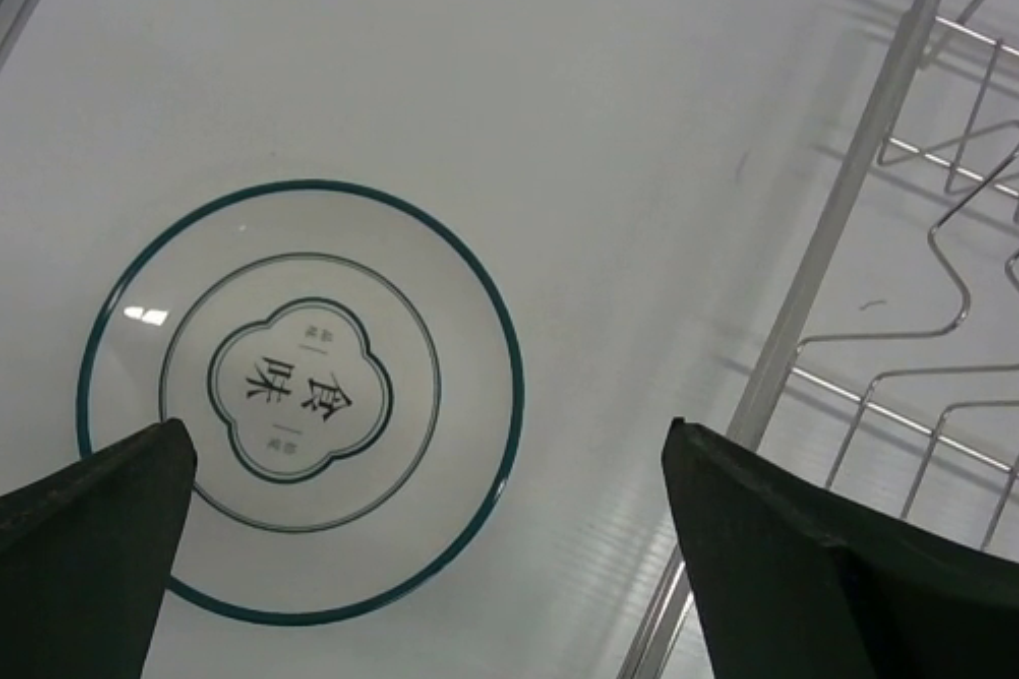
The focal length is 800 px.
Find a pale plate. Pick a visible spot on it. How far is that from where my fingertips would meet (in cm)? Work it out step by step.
Where the fingertips would meet: pixel (423, 442), depth ≈ 14.9 cm
Pale plate: pixel (322, 332), depth ≈ 34.3 cm
Forward = object depth - fingertip depth = 34.3 - 14.9 = 19.4 cm
Right of the fingertips ≈ -5.2 cm
Down from the fingertips ≈ -2.3 cm
Total distance = √(forward² + right² + down²) = √(19.4² + (-5.2)² + (-2.3)²) = 20.2 cm
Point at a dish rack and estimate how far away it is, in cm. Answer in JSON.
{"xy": [936, 393], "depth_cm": 33.4}
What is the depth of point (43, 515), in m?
0.10
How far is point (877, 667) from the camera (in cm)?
7.6
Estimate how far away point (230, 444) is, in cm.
33.3
